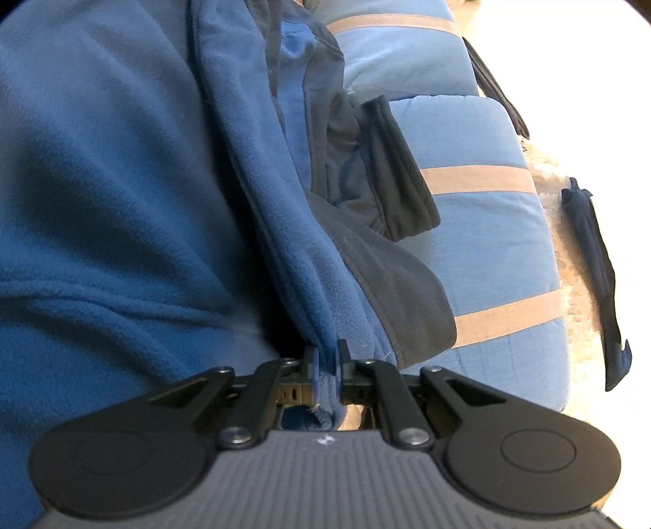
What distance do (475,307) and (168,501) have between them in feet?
1.358

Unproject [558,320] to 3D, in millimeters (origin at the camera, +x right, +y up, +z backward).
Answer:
(365, -73, -366)

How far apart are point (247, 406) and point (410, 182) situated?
350 millimetres

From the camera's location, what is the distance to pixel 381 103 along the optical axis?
1.293 ft

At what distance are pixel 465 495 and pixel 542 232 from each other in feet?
1.594

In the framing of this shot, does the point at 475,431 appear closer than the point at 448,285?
Yes

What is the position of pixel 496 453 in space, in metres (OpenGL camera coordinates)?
(0.034, -0.036, -0.045)

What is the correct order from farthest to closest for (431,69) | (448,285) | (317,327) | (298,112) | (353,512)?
(431,69), (448,285), (298,112), (317,327), (353,512)

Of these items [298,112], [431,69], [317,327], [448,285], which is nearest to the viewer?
[317,327]

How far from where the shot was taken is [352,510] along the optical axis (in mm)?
37

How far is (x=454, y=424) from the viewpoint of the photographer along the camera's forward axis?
2.38 inches

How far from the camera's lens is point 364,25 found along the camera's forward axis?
454 mm

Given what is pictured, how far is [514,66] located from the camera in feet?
2.100

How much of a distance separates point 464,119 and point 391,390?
50.4cm

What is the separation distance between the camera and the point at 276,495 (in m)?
0.039

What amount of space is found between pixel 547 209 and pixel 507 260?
0.231m

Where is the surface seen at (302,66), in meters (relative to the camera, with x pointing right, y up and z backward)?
(-0.031, 0.286, -0.347)

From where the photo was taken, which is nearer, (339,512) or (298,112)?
(339,512)

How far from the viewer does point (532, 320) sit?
36.3 centimetres

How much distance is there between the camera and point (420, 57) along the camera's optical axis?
17.68 inches

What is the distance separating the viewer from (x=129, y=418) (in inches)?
2.10

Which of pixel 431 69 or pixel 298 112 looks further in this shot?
pixel 431 69

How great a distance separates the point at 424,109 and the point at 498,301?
0.332 meters
